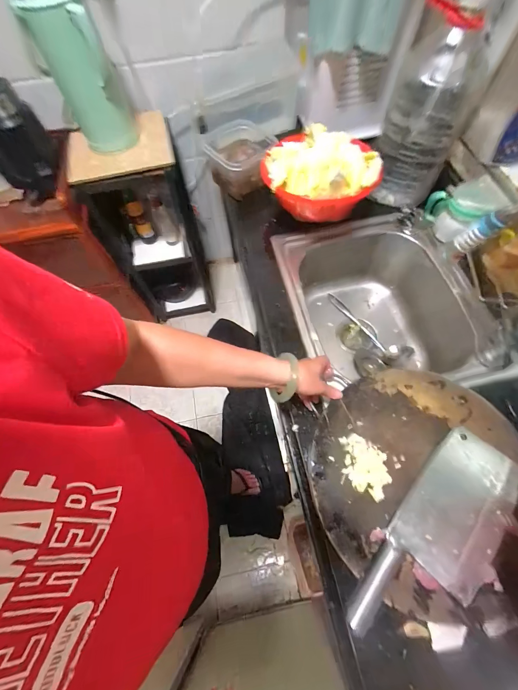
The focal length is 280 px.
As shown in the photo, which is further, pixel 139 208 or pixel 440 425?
pixel 139 208

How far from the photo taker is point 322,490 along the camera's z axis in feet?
1.387

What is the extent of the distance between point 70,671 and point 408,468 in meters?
0.422

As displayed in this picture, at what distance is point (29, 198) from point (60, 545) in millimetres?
1092

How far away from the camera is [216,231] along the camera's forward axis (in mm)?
1443

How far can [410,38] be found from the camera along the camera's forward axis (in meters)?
0.645

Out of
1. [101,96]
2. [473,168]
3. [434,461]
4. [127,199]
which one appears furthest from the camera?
[127,199]

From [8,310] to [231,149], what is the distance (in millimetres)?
782

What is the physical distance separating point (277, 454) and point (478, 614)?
902mm

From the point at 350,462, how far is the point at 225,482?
0.896 meters

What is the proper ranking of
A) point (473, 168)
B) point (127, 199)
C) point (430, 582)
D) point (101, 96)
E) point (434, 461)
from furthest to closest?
1. point (127, 199)
2. point (101, 96)
3. point (473, 168)
4. point (434, 461)
5. point (430, 582)

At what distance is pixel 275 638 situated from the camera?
860 millimetres

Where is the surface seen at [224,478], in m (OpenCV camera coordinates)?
(-0.144, 0.562, 1.191)

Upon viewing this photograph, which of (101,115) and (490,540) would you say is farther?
(101,115)

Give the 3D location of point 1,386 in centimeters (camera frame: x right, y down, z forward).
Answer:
(-13.6, 2.2, 14.9)

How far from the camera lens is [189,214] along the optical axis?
133.8 cm

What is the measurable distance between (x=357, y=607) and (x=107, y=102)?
3.849 feet

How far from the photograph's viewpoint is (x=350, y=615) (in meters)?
0.336

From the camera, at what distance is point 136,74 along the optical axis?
1064mm

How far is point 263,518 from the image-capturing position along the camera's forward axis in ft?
3.710

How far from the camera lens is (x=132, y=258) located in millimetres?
1173

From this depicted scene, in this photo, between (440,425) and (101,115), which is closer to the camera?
(440,425)

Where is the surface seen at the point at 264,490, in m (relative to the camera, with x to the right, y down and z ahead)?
(0.022, 0.605, 1.173)
